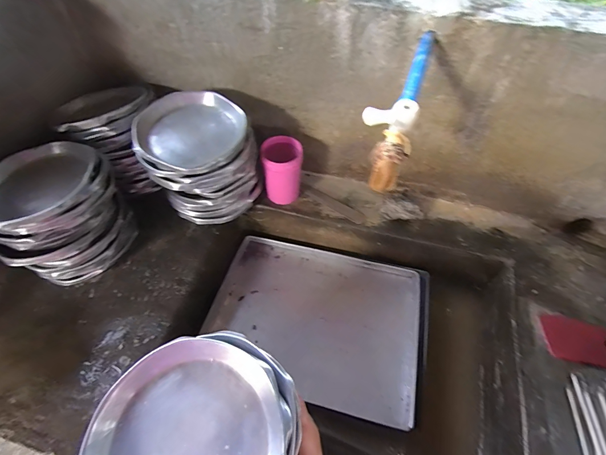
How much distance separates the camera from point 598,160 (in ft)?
1.981

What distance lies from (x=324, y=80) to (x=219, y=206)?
0.334m

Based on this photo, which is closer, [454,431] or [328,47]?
[328,47]

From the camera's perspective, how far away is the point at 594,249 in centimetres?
72.5

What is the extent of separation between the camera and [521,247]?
70.7 centimetres

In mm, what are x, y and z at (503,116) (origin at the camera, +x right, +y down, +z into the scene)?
(361, -200, 595)

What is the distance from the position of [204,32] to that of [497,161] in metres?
0.628

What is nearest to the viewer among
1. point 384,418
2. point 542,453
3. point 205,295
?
point 542,453

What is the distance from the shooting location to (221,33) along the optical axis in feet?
2.022

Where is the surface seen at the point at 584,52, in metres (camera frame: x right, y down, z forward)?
(0.412, -0.256, 0.485)

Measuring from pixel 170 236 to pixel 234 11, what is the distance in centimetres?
45.5

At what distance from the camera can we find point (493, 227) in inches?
28.94

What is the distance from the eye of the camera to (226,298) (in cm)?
73.6

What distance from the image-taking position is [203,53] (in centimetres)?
65.8

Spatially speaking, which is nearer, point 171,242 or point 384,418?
point 384,418

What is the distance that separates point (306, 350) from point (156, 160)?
47.9cm

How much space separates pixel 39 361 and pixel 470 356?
84.9 cm

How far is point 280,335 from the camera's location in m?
0.719

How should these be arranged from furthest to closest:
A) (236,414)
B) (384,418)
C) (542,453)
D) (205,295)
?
(205,295)
(384,418)
(542,453)
(236,414)

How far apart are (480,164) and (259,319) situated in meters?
0.577

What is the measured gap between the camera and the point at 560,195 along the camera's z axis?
681mm

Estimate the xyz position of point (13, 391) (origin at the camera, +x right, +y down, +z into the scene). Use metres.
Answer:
(-0.484, 0.274, 0.545)

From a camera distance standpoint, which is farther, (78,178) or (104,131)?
(104,131)
